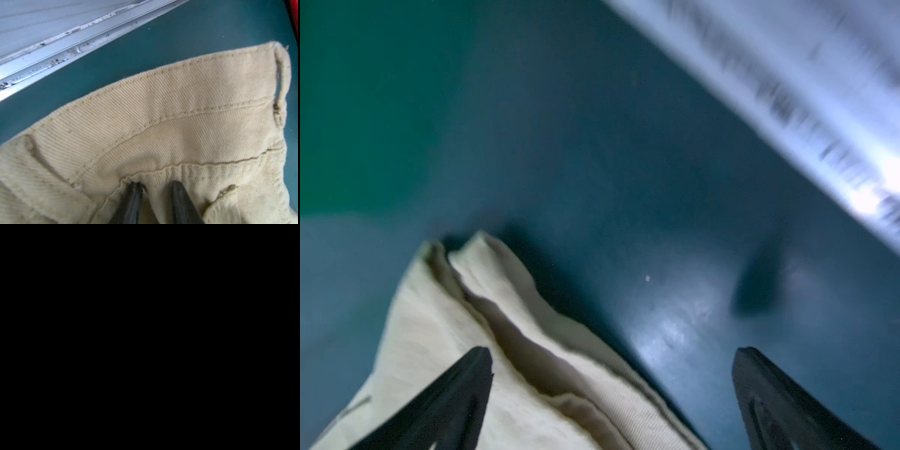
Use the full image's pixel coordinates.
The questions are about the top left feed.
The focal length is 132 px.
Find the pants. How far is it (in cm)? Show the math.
Location: (173, 122)
Opposite edges: (10, 139), (284, 139)
Span in pixels = 284 − 10 = 274 px
Physical span ≈ 17.6 cm
Depth = focal length × physical span / span in pixels = 132 × 17.6 / 274 = 8.5 cm
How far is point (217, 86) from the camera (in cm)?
8.5
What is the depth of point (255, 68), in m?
0.088
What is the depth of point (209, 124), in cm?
8.7
